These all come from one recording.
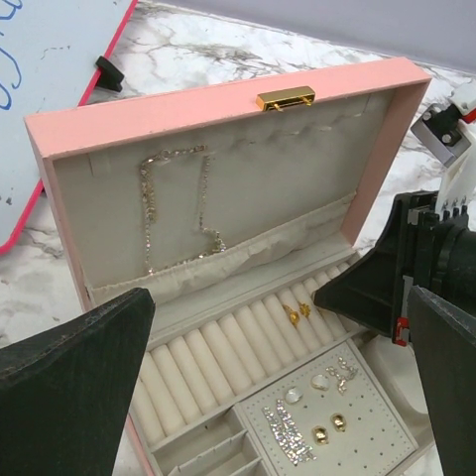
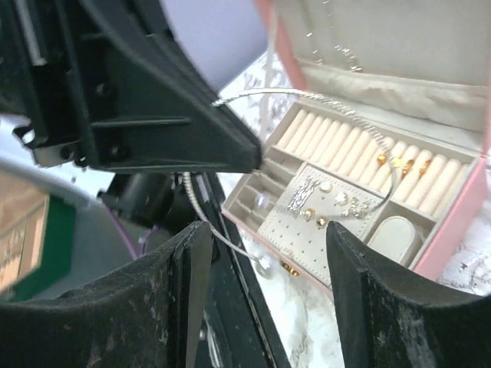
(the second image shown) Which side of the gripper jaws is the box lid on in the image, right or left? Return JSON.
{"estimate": "right"}
